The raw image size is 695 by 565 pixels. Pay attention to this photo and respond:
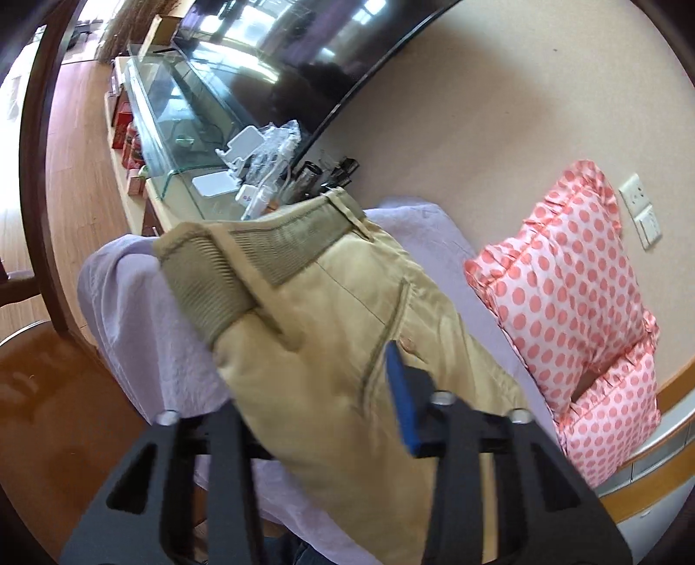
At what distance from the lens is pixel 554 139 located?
0.41 m

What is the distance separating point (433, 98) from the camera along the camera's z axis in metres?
0.52

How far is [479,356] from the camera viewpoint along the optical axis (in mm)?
237

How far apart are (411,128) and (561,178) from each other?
1.272 feet

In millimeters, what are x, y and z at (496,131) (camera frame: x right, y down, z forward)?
(349, -353, 475)

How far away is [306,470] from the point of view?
72 mm

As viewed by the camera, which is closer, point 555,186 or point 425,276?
point 425,276

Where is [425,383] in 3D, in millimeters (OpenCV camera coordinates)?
(29, 36, 89)

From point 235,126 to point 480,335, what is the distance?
807mm

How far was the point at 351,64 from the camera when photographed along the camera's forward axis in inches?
16.95

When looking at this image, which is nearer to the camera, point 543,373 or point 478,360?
point 478,360

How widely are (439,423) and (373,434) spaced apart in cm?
3.9

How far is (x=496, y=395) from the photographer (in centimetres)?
21.1

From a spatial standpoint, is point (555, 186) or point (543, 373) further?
point (555, 186)

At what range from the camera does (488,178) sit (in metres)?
0.53

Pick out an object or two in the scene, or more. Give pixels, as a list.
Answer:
- large TV (304, 52)
- glass-topped cabinet (174, 131)

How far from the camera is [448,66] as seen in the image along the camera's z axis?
1.504 feet

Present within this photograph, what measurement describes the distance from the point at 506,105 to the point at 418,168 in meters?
0.29
